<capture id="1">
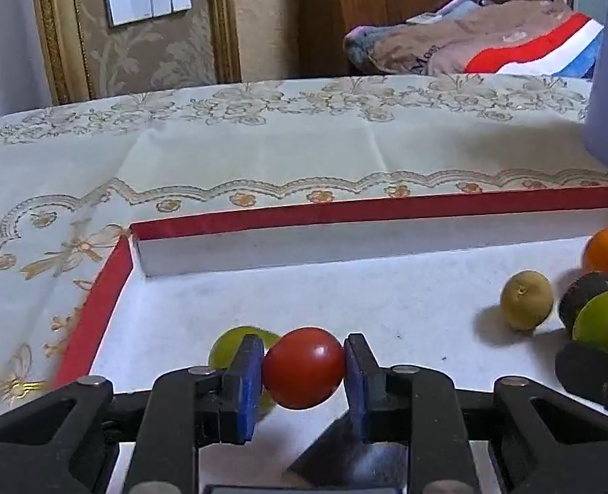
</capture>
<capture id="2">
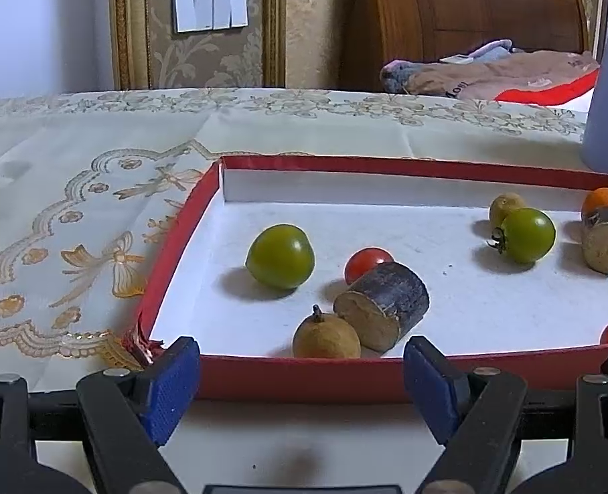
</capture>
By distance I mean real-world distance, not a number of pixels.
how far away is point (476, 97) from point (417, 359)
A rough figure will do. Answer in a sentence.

The distance separating point (417, 359) and point (476, 97) is roughly 106 centimetres.

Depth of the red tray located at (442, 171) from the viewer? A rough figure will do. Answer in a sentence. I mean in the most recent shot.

The z-distance from the camera to the red tray located at (442, 171) is 35 centimetres.

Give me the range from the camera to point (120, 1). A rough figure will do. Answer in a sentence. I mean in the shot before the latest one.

The camera is separated from point (120, 1) by 78 centimetres.

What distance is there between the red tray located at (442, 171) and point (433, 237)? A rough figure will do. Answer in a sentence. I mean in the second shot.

A straight line from the red tray located at (442, 171) to point (433, 237) would be 6 centimetres long.

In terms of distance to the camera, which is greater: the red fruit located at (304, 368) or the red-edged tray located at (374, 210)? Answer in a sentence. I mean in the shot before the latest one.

Out of the red fruit located at (304, 368) and the red-edged tray located at (374, 210), the one further from the camera is the red-edged tray.

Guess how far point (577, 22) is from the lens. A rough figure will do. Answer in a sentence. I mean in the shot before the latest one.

Looking through the camera, point (577, 22) is about 150 centimetres away.

